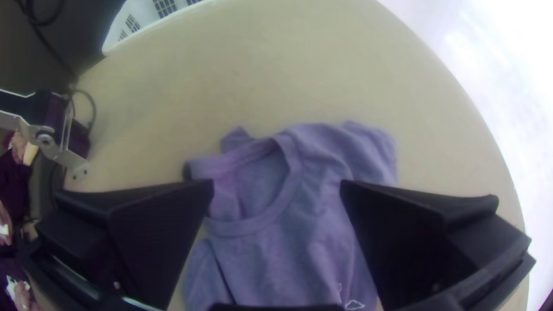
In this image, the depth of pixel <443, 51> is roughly 33.9 cm.
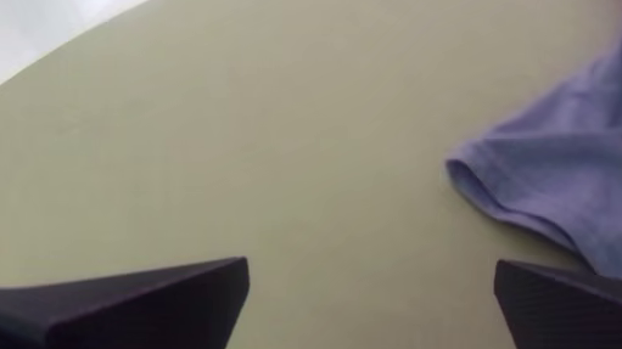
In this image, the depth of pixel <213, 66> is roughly 33.6 cm.
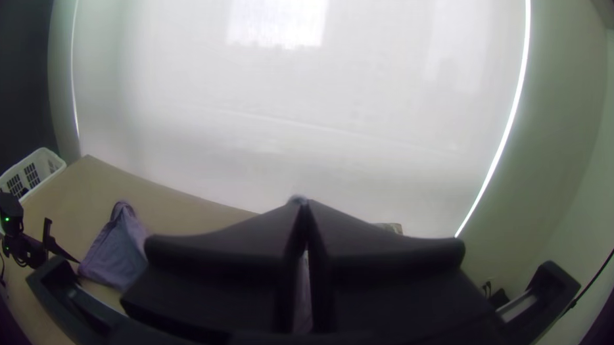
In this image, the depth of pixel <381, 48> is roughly 47.0 cm.
